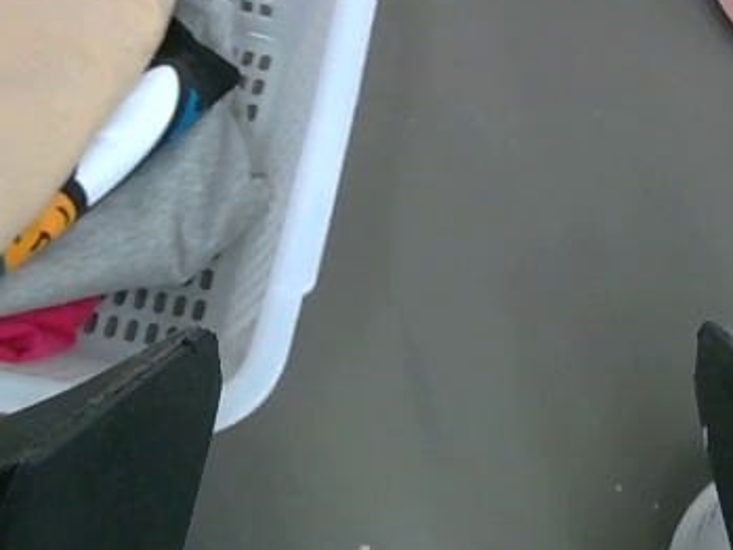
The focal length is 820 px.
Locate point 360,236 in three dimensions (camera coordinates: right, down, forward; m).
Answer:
(-0.003, -0.021, 0.435)

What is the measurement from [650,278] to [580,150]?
0.08m

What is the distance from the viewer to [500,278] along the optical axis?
1.428 feet

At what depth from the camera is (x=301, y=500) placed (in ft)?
1.30

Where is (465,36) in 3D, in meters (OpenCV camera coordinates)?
(0.059, -0.141, 0.476)

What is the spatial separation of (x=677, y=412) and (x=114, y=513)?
1.221ft

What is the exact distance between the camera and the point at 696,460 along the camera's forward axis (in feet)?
1.36

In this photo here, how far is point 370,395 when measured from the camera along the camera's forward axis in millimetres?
412

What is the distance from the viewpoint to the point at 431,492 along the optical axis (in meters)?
0.40

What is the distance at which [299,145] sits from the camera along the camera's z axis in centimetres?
35.0

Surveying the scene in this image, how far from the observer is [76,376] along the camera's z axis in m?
0.33

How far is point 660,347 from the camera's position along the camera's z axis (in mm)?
432

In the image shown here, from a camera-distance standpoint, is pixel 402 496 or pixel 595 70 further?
pixel 595 70

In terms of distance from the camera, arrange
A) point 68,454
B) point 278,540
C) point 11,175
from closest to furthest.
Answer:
point 68,454 < point 11,175 < point 278,540

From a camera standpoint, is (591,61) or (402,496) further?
(591,61)

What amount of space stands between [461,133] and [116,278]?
0.664 feet

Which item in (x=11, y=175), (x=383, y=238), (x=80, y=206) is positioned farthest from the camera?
(x=383, y=238)

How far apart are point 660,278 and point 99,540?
0.39m

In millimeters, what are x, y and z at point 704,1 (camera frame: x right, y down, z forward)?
(217, -176, 500)

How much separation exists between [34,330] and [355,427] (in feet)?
0.50

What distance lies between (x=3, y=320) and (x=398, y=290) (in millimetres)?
183

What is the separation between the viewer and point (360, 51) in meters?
0.35

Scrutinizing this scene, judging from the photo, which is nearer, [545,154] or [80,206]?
[80,206]
